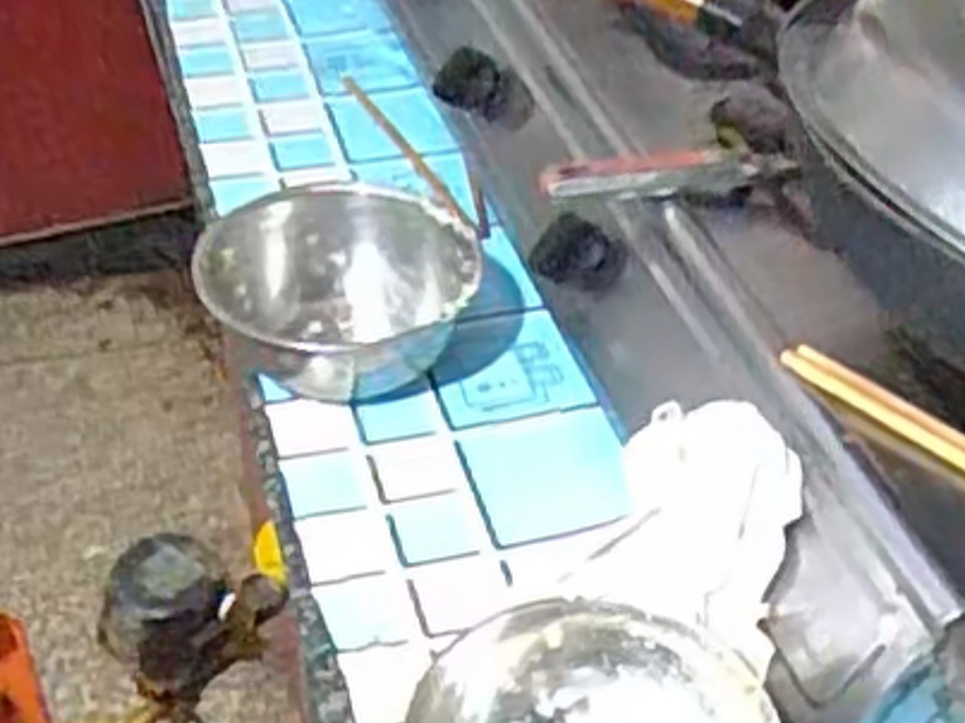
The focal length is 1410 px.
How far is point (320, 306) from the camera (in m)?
0.810
